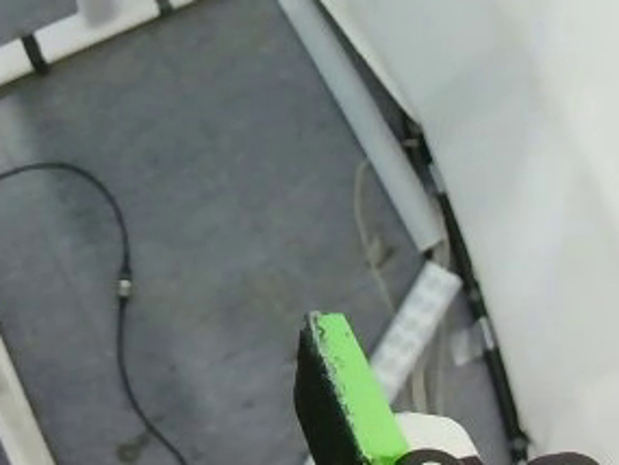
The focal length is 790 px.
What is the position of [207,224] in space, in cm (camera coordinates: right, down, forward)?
(-16.0, -1.2, 123.5)

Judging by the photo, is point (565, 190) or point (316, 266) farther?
point (316, 266)

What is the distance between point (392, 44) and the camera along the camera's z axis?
1150mm

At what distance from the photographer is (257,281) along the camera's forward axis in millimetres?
1229

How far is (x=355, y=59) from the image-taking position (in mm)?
1297

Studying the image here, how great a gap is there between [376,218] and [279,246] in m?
0.167

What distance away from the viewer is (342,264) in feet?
4.121

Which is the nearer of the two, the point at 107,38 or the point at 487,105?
the point at 487,105

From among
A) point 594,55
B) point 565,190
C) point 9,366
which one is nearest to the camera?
point 594,55

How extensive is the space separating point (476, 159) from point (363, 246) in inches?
10.53

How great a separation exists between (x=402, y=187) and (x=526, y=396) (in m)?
0.394

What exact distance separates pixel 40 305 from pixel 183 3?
0.554 m

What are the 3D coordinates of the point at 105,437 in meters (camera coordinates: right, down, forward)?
(-0.304, 0.318, 1.149)

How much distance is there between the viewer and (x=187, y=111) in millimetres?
1262

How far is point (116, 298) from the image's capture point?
1191mm

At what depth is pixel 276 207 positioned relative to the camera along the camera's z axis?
1.258 metres

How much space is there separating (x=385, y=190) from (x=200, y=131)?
31.6 centimetres

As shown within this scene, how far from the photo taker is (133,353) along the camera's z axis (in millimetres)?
1180

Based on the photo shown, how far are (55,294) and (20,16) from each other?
48.8cm

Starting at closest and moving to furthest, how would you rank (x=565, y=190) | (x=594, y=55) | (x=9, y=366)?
(x=594, y=55) < (x=565, y=190) < (x=9, y=366)

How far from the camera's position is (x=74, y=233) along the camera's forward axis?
120.1 centimetres

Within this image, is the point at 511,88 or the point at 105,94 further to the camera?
the point at 105,94

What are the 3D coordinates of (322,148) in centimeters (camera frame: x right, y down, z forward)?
(2.3, -13.6, 128.7)
